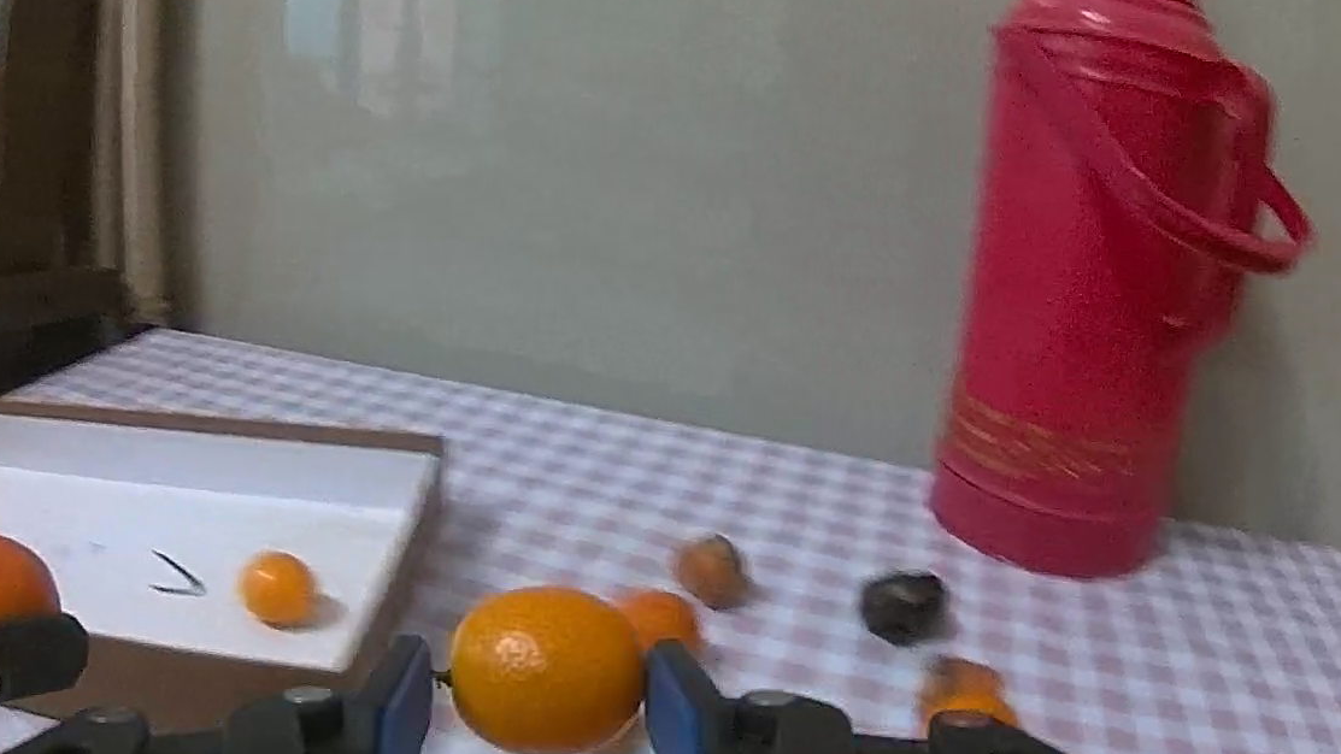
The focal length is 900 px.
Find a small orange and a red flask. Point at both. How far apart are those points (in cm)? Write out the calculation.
Small orange: at (276, 588), depth ≈ 35.9 cm
Red flask: at (1127, 164), depth ≈ 31.4 cm
Gap in the image plane ≈ 40.4 cm
Depth gap = 35.9 − 31.4 = 4.5 cm
Distance = √(gap in the image plane² + depth gap²) = √(40.4² + 4.5²) = 40.6 cm
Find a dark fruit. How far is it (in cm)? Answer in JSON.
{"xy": [899, 605], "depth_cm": 36.5}
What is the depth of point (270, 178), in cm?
75.7
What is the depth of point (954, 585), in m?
0.422
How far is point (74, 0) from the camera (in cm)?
67.3
